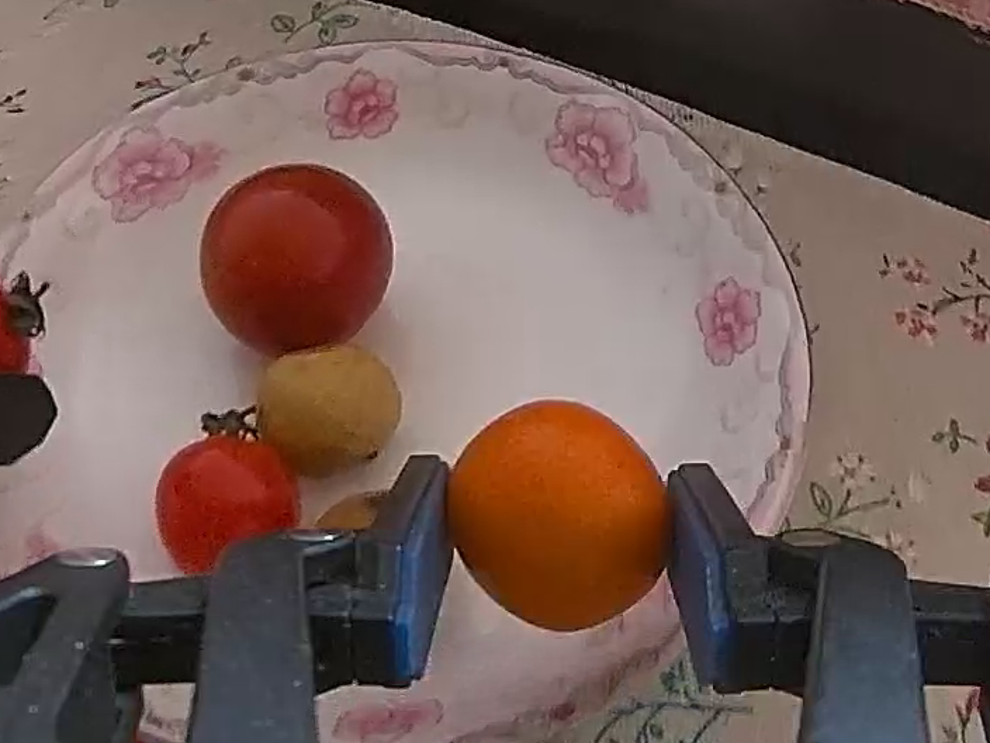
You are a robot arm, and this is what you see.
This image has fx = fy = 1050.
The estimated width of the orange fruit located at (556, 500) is 2.8cm.
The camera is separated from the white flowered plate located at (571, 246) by 25.2cm.
